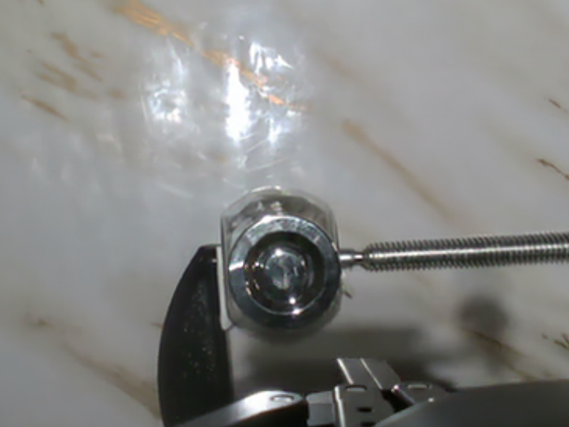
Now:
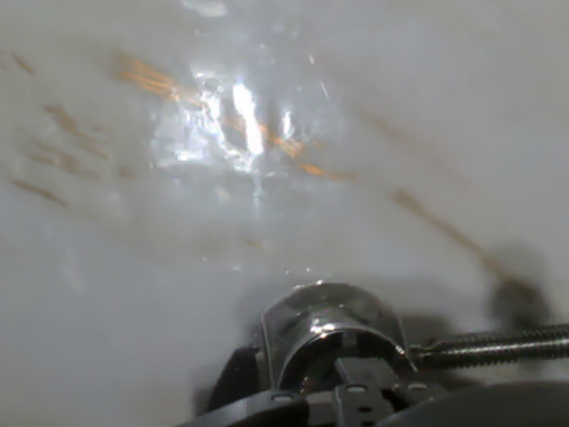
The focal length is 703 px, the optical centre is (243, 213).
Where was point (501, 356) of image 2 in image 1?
[420, 261]
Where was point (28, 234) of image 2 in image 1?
[33, 141]
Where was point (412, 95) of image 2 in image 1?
[362, 42]
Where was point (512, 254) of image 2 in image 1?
[437, 180]
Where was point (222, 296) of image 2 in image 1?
[193, 202]
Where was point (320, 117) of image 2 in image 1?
[284, 56]
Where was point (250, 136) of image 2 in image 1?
[224, 69]
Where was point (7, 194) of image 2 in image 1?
[16, 106]
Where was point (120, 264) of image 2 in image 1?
[110, 170]
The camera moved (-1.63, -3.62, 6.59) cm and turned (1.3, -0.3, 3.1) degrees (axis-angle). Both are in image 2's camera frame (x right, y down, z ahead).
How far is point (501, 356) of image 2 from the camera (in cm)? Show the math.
Match in image 1: (420, 261)
Lens distortion: small
With the camera's turn undone = (420, 261) rotated by (-1.3, 0.3, -3.1) degrees = (427, 267)
Shift in y = 267 - 356 = -89 px
Pixels from centre = 267 - 213 = 54 px
Depth = (focal length * move down - pixels from centre * move ahead) / shift = (703 * (-3.62) - 54 * 6.59) / (-89) = (-2544.86 - 355.86) / (-89) = -2900.72 / (-89) = 32.6 cm
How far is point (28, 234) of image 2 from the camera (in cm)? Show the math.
Match in image 1: (33, 141)
Lens distortion: small
With the camera's turn undone = (33, 141) rotated by (-1.3, 0.3, -3.1) degrees = (34, 168)
Shift in y = 168 - 234 = -66 px
Pixels from centre = 168 - 213 = -45 px
Depth = (focal length * move down - pixels from centre * move ahead) / shift = (703 * (-3.62) - (-45) * 6.59) / (-66) = (-2544.86 - (-296.55)) / (-66) = -2248.31 / (-66) = 34.1 cm
